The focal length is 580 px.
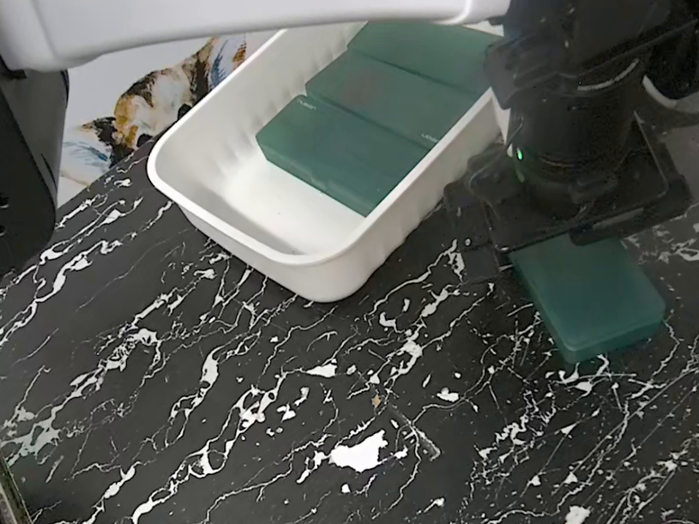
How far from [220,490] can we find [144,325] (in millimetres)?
183

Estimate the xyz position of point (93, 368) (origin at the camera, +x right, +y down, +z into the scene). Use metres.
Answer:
(-0.229, 0.091, 0.505)

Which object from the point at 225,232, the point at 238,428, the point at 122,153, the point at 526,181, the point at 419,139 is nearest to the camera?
the point at 526,181

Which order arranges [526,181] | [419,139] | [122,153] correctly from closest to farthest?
[526,181] < [419,139] < [122,153]

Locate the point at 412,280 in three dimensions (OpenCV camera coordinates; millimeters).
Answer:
(52, 17, 481)

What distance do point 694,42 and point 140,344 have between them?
0.443 metres

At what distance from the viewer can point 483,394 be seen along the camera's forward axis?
400 millimetres

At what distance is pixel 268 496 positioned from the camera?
1.282ft

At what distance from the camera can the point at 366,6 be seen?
213 millimetres

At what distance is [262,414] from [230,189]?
0.254 m

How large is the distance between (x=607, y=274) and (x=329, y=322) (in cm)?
21.2

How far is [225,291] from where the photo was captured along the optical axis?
52.6cm

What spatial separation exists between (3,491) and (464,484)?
14.63 inches

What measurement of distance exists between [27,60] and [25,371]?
417 mm

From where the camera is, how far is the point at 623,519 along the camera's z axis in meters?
0.328

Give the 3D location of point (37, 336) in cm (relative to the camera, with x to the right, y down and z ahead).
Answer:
(-29.9, 7.0, 54.7)

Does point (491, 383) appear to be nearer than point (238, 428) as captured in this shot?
Yes

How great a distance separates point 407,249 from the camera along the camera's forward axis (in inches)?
19.81

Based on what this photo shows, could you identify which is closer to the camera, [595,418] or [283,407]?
[595,418]

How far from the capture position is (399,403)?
16.21 inches

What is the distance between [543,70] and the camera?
0.872 ft

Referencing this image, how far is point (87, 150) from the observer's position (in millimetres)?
717

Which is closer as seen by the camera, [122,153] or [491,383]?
[491,383]
